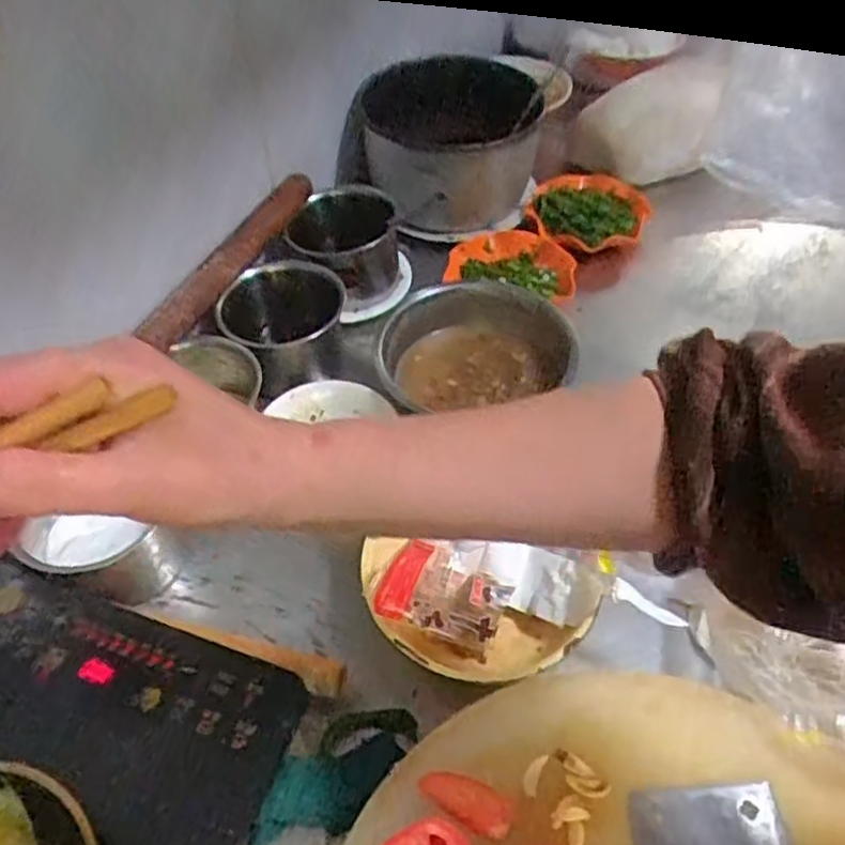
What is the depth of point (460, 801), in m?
0.474
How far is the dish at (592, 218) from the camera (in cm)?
95.7
